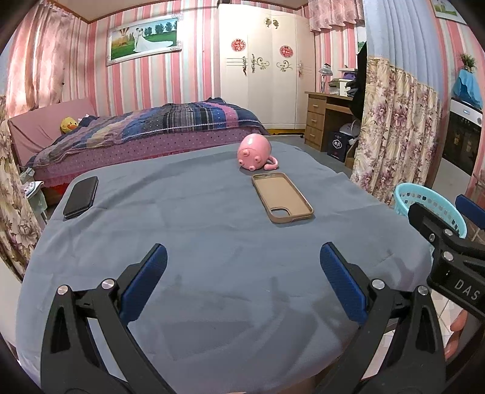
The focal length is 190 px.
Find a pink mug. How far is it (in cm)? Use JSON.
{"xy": [255, 148], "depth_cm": 41.7}
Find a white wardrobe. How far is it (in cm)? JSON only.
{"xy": [266, 49], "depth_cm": 215.3}
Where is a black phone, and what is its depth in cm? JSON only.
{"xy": [86, 185], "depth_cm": 35.1}
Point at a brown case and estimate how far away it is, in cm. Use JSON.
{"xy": [276, 192], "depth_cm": 34.8}
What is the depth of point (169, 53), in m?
2.256
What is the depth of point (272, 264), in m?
0.213
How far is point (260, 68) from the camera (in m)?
2.288
